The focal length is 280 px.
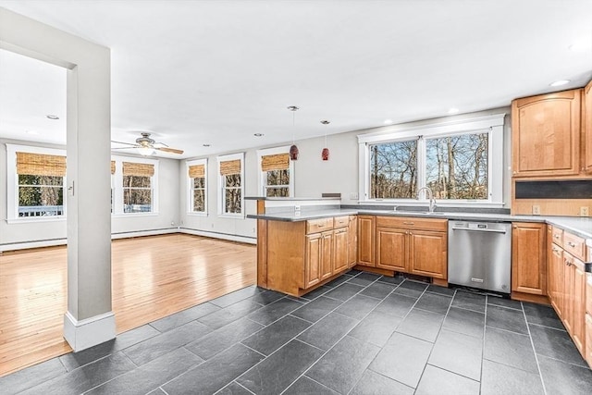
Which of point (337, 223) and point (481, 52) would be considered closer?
point (481, 52)

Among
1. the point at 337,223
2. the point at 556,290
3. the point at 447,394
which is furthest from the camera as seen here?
the point at 337,223

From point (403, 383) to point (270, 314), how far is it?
1.39 metres

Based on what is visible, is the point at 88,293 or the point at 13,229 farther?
the point at 13,229

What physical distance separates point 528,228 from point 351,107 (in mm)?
2496

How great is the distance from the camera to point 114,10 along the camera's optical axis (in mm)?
1843

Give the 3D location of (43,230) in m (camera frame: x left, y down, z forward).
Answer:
(5.60, 0.74, 6.24)

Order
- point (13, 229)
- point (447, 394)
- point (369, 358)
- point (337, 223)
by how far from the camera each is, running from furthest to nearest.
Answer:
1. point (13, 229)
2. point (337, 223)
3. point (369, 358)
4. point (447, 394)

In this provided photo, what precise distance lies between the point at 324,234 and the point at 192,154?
18.8 ft

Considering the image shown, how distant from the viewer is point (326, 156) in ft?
14.7

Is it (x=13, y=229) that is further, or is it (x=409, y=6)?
(x=13, y=229)

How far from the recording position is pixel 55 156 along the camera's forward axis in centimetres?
638

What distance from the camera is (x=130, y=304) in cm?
306

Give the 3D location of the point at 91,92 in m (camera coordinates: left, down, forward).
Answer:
(1.60, -0.82, 2.20)

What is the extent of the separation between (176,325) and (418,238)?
3049 mm

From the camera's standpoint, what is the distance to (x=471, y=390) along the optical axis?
1.71m

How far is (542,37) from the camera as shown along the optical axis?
214cm

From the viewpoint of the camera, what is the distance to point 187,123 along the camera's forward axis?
4734 mm

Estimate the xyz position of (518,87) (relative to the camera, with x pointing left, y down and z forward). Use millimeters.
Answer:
(-2455, -1215, 3113)

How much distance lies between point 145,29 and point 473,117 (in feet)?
13.3

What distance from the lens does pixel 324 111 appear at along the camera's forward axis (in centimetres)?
402

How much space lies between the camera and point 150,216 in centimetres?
811

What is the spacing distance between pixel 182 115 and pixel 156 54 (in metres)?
1.90
